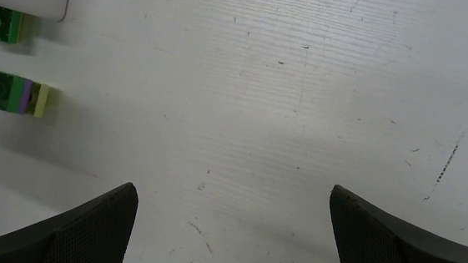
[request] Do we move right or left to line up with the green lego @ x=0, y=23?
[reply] left
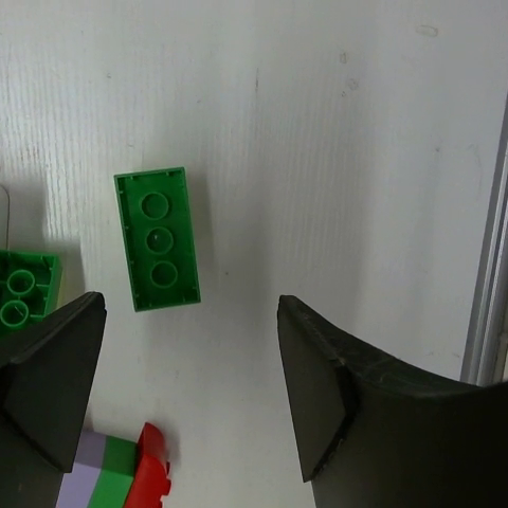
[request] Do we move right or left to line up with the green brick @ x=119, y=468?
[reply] left
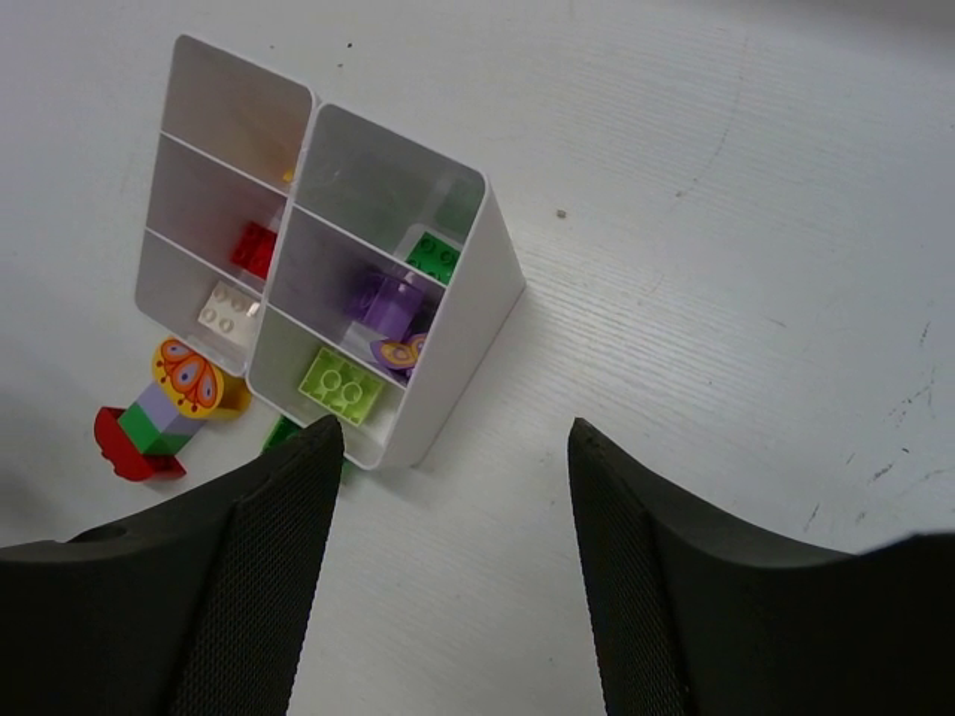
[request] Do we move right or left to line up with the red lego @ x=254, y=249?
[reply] left
